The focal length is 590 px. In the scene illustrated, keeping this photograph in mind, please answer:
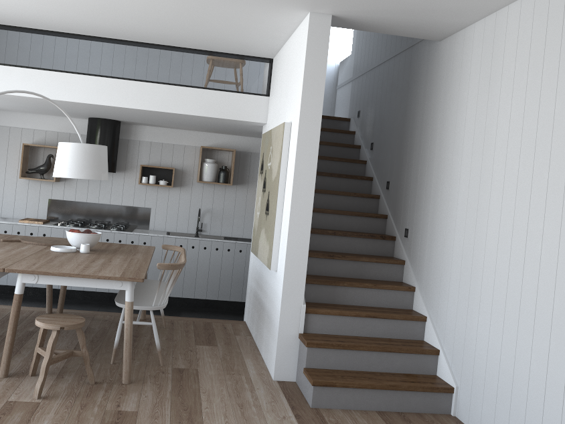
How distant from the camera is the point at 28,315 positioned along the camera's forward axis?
5.76m

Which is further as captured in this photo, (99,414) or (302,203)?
(302,203)

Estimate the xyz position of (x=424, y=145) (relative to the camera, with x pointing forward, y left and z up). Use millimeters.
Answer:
(5168, -1231, 577)

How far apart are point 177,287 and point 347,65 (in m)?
3.67

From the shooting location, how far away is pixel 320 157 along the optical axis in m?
6.56

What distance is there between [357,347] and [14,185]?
211 inches

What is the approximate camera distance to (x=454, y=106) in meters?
4.67

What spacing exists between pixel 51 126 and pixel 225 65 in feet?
9.49

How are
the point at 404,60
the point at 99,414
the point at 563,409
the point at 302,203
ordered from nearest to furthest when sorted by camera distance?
the point at 563,409 < the point at 99,414 < the point at 302,203 < the point at 404,60

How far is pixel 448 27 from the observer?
181 inches

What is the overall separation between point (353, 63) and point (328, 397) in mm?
4769

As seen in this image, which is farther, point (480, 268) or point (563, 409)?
point (480, 268)

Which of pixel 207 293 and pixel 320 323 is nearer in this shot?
pixel 320 323

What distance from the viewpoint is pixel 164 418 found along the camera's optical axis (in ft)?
12.0

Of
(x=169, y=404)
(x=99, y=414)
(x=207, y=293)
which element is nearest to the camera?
(x=99, y=414)

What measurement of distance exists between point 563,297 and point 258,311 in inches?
119

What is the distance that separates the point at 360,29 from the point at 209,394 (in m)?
3.08

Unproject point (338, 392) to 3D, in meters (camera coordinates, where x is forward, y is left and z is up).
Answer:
(4.15, -0.38, -1.24)

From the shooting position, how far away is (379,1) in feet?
13.5

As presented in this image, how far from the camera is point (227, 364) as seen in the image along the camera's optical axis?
4876 mm

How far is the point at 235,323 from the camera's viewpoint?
6359mm

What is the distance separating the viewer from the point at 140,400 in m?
3.91

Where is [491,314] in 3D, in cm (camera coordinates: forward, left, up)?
(391, -135, -66)
